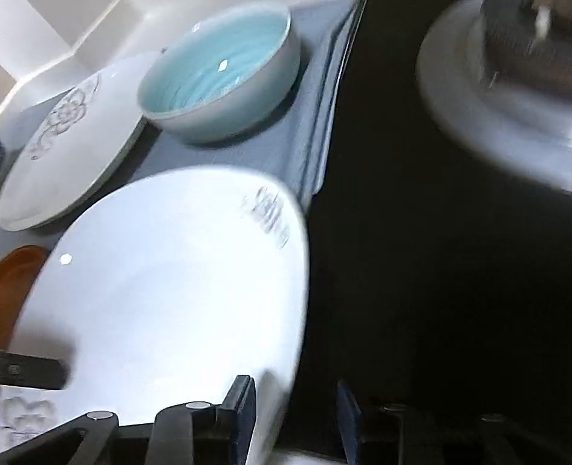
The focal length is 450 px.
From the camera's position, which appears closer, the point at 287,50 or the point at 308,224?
the point at 308,224

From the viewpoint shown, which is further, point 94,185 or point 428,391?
point 94,185

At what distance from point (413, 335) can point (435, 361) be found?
0.59 inches

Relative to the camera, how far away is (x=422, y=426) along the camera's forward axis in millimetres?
82

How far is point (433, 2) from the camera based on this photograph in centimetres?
30.0

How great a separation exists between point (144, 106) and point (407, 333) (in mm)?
226

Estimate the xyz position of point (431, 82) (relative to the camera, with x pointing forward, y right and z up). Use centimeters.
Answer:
(24.7, 8.5, 9.1)

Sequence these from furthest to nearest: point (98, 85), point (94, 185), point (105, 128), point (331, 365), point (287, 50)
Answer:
point (98, 85)
point (105, 128)
point (94, 185)
point (287, 50)
point (331, 365)

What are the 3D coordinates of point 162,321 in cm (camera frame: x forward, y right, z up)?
(23.3, -6.7, -4.7)

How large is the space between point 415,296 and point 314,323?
0.153 feet

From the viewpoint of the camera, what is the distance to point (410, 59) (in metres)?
0.270

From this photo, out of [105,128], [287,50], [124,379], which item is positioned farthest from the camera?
[105,128]

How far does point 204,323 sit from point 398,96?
0.170 metres

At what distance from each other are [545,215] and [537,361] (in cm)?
6.7

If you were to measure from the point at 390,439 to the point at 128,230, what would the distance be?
22.2 cm

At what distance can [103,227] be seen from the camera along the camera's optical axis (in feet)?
0.894

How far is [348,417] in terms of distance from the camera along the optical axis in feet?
0.328

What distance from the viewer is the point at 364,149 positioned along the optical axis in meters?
0.241

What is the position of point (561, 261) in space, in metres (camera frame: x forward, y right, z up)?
(0.160, 0.114, -0.010)

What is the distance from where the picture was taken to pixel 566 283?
155mm

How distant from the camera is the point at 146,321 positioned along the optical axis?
0.237 m

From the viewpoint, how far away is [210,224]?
241mm

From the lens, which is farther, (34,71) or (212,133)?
(34,71)
